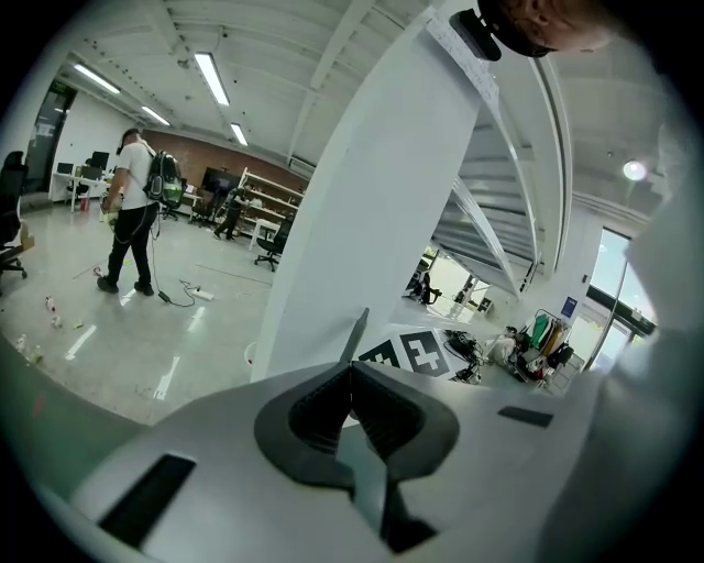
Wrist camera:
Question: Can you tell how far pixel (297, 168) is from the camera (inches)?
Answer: 172.1in

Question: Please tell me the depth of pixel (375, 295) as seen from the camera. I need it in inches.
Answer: 11.8in

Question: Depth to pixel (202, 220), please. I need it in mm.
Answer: 3928mm

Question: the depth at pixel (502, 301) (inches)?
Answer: 125.3in

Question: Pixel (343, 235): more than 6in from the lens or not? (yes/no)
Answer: Yes

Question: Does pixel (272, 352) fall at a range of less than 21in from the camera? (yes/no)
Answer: Yes

